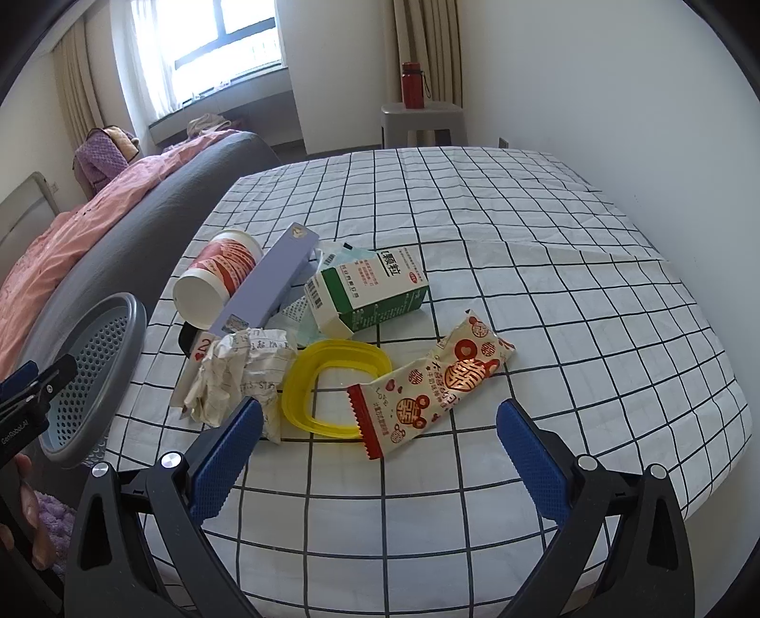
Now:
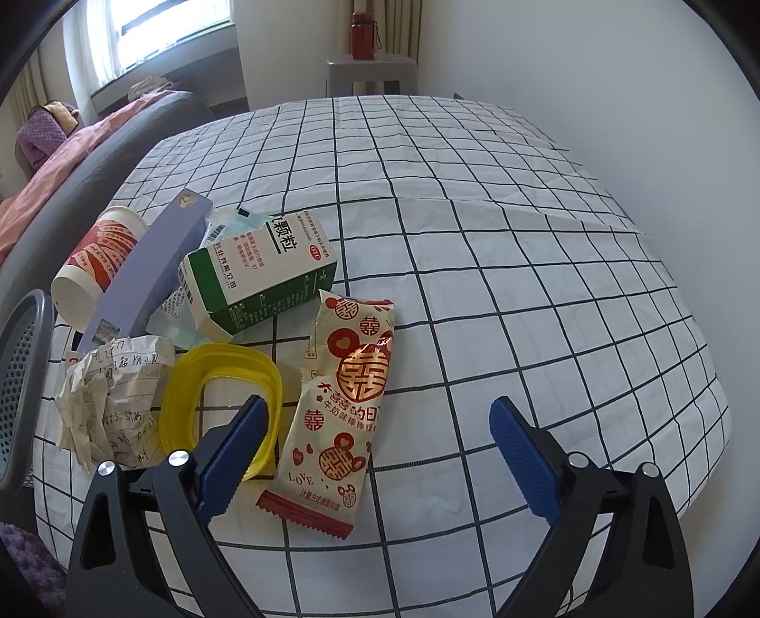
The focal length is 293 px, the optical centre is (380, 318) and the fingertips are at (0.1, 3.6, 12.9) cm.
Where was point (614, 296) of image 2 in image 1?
[637, 313]
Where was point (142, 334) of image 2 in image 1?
[271, 328]
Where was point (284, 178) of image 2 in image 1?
[370, 221]
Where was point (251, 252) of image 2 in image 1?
[368, 273]
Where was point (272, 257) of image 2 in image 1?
[383, 278]
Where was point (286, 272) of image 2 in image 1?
[393, 290]
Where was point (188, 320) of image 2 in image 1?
[309, 323]
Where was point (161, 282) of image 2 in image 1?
[281, 293]
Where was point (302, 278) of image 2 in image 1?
[404, 295]
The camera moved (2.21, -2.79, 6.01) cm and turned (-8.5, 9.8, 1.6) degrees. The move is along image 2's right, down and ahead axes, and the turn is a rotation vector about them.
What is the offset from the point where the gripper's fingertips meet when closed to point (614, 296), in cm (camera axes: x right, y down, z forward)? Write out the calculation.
Same point in image 1: (637, 313)
Lens distortion: too large to triangulate
Depth ≈ 18.8 cm
Right of the camera ≈ 19.9 cm
Down from the camera ≈ -1.8 cm
From the fingertips = (right, down, depth) − fingertips = (19.9, -1.8, 18.8) − (0.1, 3.6, 12.9) = (19.8, -5.4, 5.9) cm
Between the fingers? no
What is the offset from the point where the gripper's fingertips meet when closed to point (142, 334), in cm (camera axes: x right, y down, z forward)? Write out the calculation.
Same point in image 1: (271, 328)
Lens distortion: too large to triangulate
Depth ≈ 14.3 cm
Right of the camera ≈ -15.4 cm
Down from the camera ≈ 1.0 cm
From the fingertips = (right, down, depth) − fingertips = (-15.4, 1.0, 14.3) − (0.1, 3.6, 12.9) = (-15.5, -2.6, 1.4) cm
Between the fingers? no
